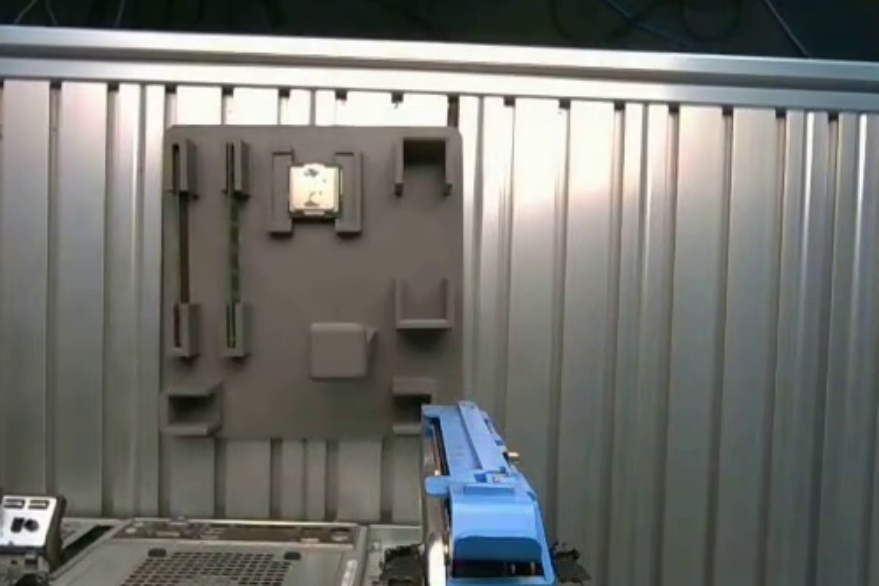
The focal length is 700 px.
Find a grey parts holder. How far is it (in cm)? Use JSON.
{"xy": [311, 241], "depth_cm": 48.0}
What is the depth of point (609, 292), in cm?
50.0
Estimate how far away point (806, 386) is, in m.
0.51
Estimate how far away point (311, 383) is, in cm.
48.5
